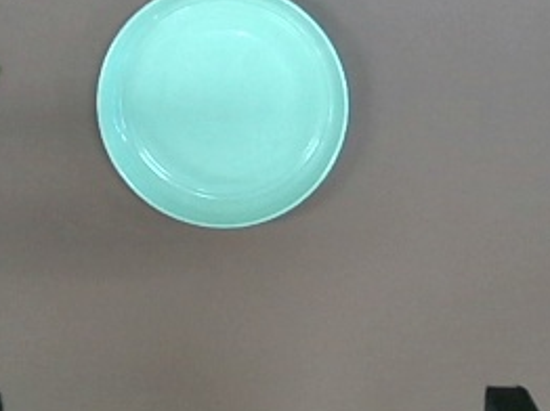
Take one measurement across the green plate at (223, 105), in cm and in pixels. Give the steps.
Real span ≈ 19.9 cm
Opposite edges: (97, 104), (349, 104)
Apparent span = 349 − 97 = 252 px
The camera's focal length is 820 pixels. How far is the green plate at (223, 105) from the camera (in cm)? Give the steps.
Distance = focal length × real span / apparent span = 820 × 19.9 / 252 = 64.8 cm
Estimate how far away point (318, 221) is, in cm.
68.4
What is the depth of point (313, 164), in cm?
65.8
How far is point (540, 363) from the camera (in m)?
0.71
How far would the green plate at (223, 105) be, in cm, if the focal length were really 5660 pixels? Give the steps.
Distance = focal length × real span / apparent span = 5660 × 19.9 / 252 = 447.0 cm
